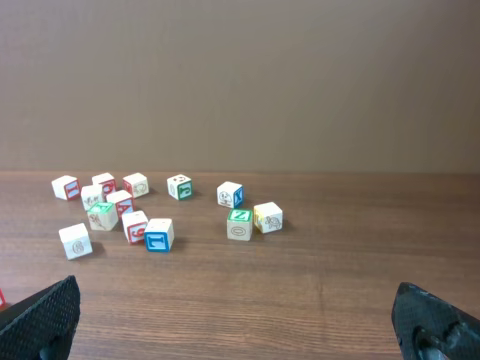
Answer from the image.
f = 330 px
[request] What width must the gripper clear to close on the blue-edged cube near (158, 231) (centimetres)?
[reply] 3.6
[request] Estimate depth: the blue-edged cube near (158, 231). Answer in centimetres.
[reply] 40.8
